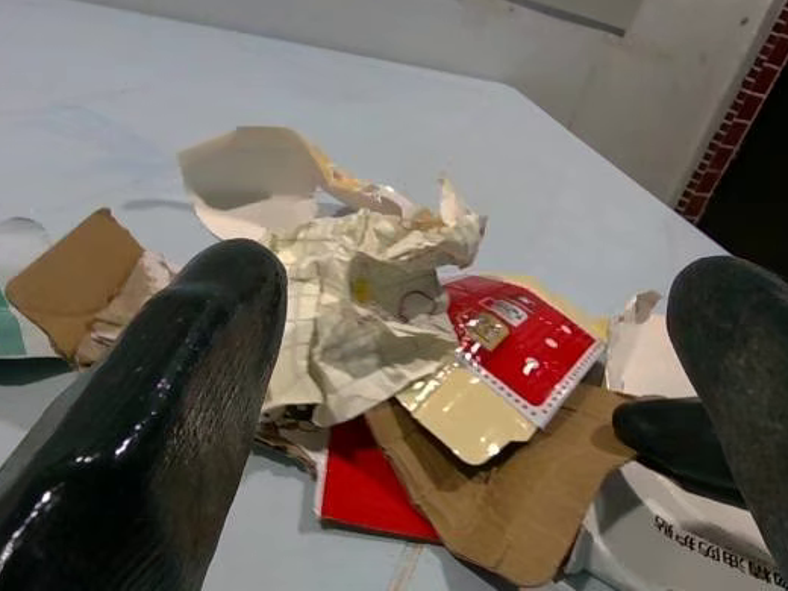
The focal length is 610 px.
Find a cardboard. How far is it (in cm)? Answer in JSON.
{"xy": [78, 276], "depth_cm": 22.3}
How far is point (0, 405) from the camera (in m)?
0.195
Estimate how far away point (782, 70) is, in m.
1.019
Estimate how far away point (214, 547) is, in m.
0.075
